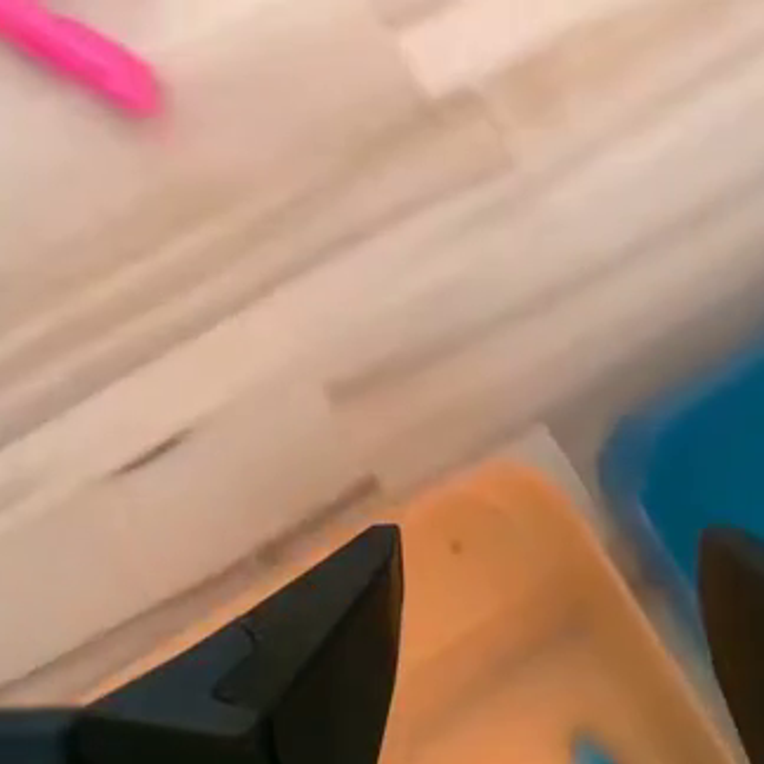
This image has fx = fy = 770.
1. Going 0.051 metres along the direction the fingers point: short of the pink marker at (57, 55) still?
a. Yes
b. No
a. Yes
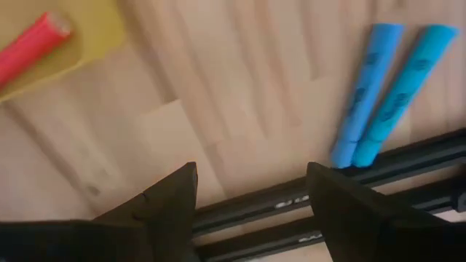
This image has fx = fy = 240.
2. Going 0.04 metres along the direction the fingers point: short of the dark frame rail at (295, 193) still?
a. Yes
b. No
a. Yes
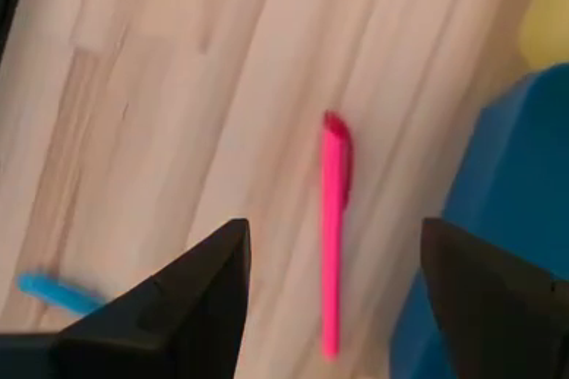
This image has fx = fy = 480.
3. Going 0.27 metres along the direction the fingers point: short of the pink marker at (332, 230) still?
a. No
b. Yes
a. No
